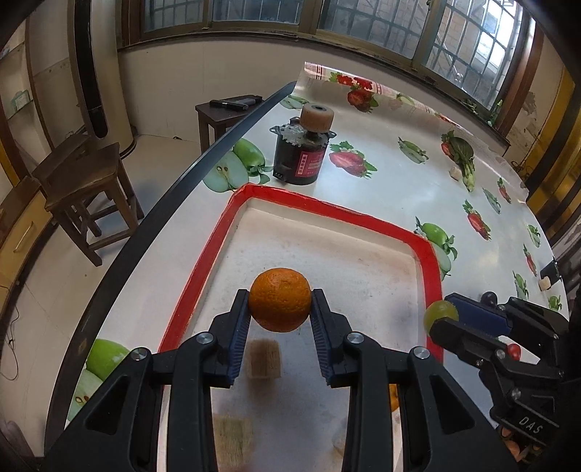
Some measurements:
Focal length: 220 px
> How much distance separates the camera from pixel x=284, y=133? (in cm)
approx. 22.6 cm
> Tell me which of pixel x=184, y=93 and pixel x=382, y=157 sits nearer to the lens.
pixel x=382, y=157
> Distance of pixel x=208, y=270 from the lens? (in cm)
approx. 16.2 cm
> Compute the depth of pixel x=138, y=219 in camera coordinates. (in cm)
approx. 106.0 cm
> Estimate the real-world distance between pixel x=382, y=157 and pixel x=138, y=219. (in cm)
approx. 119.6 cm
